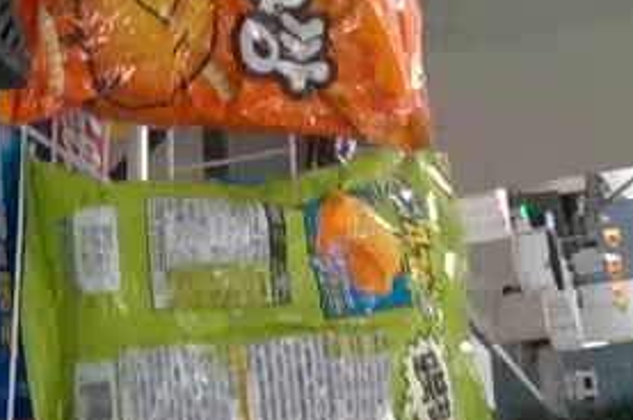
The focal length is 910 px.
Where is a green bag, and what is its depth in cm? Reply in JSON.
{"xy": [209, 320], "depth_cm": 42.0}
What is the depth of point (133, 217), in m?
0.417
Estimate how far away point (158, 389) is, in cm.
40.5
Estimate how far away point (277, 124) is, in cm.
46.9
